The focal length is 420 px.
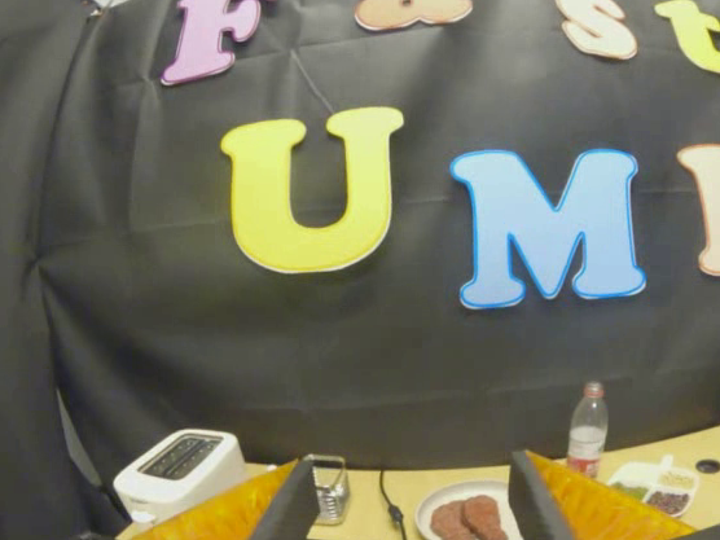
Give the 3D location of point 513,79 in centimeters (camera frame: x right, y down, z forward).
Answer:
(29.6, -43.8, 70.6)

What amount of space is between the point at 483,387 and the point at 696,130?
78.9cm

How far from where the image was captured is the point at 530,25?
0.696 meters

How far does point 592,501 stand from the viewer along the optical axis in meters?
0.091

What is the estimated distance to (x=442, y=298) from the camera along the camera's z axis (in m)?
0.731

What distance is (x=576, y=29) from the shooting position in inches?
26.96

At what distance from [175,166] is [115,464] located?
837 millimetres

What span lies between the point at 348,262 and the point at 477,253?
231mm

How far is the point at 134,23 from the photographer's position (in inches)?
33.63

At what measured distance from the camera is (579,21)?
0.683m

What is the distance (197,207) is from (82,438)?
0.753m

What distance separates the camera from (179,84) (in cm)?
81.1

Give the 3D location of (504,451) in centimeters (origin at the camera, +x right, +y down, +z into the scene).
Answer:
(28.1, 41.1, 71.5)

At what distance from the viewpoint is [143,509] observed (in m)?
0.419

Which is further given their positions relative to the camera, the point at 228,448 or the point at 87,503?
the point at 87,503

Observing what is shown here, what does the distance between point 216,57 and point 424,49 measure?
1.569 feet

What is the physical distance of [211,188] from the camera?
2.560 ft

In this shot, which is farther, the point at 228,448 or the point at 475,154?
the point at 475,154

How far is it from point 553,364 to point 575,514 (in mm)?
688

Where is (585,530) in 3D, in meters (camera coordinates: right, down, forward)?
(0.058, 0.079, 0.077)

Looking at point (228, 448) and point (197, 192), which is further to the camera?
point (197, 192)
